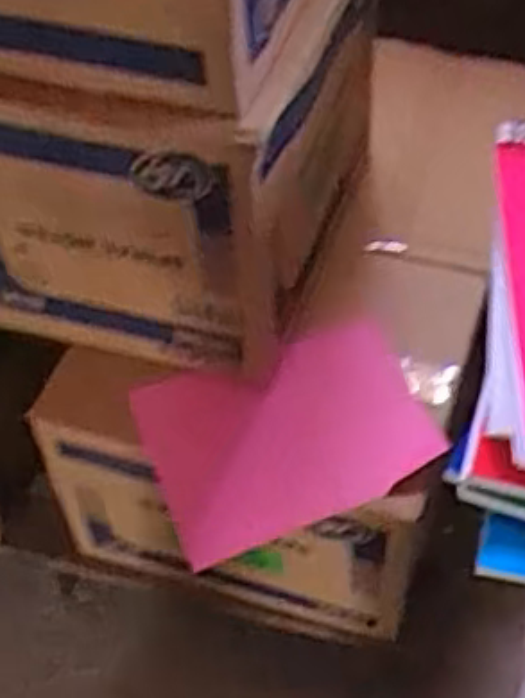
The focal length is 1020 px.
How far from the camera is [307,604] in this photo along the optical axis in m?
1.120

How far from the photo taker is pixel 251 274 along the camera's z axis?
0.940 metres

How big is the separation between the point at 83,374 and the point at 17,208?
19.7 cm

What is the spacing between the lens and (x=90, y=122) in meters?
0.867

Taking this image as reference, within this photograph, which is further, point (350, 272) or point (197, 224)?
point (350, 272)

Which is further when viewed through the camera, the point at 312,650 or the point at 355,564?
the point at 312,650

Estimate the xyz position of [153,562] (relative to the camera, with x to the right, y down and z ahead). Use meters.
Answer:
(-0.129, 0.253, 1.191)

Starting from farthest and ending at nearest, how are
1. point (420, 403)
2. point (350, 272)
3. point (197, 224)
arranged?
point (350, 272) > point (420, 403) > point (197, 224)

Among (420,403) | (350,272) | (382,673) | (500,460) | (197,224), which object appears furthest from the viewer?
(382,673)

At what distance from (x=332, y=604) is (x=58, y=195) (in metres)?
0.512

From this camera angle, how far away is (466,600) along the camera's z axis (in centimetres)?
122.2

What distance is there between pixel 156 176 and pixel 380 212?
0.352m

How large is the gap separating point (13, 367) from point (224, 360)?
23.8cm

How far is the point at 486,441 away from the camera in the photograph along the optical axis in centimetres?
45.9

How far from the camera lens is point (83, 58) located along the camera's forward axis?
0.852m

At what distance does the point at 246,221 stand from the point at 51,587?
65.3 cm

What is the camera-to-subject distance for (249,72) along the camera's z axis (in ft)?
2.925

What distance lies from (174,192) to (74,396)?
0.853 feet

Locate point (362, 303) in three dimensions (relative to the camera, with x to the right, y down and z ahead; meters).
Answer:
(0.110, -0.049, 1.118)

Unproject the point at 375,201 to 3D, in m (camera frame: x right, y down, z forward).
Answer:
(0.128, -0.165, 1.163)

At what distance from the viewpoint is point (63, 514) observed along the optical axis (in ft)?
3.809

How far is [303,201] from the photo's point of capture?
1.047 metres

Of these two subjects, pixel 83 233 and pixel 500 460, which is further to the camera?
pixel 83 233
